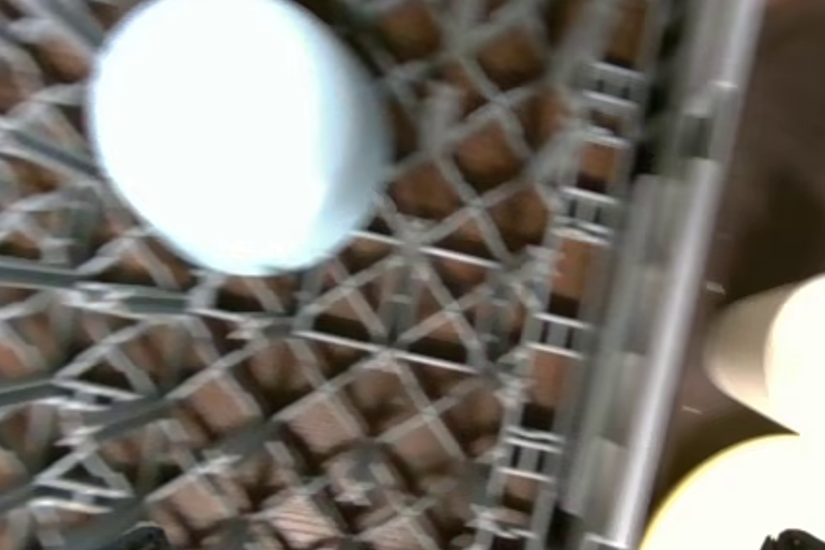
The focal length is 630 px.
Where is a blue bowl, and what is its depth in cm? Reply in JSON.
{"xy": [239, 130], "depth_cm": 23.4}
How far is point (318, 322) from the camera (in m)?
0.325
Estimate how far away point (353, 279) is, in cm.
32.0
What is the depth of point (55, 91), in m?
0.304
